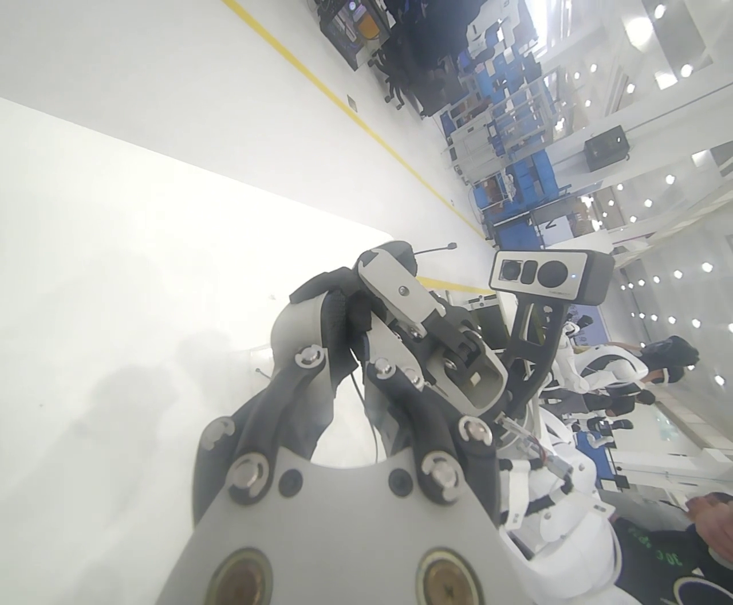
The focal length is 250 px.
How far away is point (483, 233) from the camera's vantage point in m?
5.430

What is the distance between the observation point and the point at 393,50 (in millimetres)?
2772

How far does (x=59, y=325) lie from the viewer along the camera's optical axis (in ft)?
0.696

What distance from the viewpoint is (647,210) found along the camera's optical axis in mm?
5739

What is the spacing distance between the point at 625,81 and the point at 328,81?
6506mm

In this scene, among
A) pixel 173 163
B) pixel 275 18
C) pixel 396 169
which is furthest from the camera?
pixel 396 169

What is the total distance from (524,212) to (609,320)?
3.636m

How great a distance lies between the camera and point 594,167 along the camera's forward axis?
5050mm

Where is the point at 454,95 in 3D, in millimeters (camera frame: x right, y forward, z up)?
(1485, 3724, 2992)

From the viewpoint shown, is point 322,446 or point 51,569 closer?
point 51,569

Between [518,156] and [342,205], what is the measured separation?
199.93 inches

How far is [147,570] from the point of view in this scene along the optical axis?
0.214 metres

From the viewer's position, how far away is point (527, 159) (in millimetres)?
5172

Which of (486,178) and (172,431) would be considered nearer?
(172,431)

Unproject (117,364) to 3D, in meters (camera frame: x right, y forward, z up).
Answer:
(-0.216, 0.234, -0.059)

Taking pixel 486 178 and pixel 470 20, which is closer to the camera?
pixel 470 20

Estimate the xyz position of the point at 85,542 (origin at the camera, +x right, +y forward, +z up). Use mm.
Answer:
(-203, 194, -184)

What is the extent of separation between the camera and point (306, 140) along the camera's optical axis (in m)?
1.657

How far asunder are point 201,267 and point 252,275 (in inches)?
2.63

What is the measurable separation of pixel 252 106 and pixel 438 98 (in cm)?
337.4

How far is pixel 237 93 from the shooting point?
4.333 feet

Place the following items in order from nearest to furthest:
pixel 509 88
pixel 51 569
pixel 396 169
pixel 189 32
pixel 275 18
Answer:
pixel 51 569 < pixel 189 32 < pixel 275 18 < pixel 396 169 < pixel 509 88

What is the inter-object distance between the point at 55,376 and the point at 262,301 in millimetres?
205
